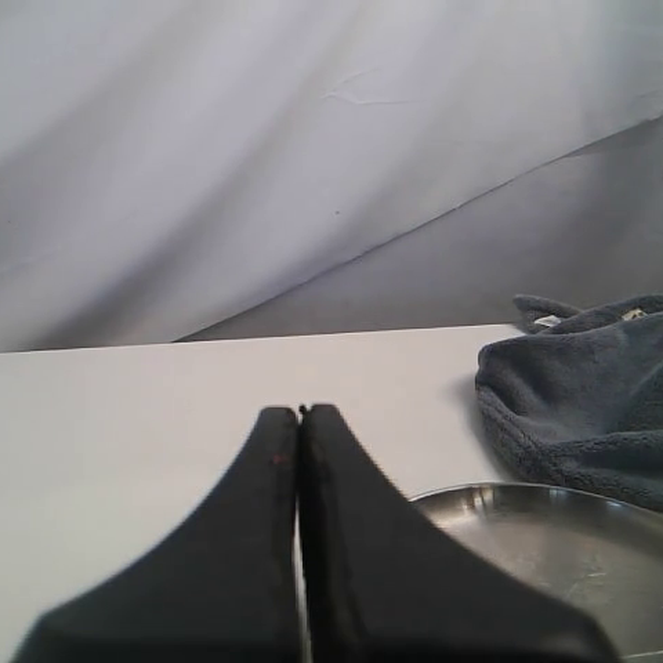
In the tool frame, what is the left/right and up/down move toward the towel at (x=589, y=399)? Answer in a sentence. The gripper should go 18.1 cm right and 13.4 cm down.
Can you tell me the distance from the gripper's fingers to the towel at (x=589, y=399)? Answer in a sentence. The gap is 35.5 cm.
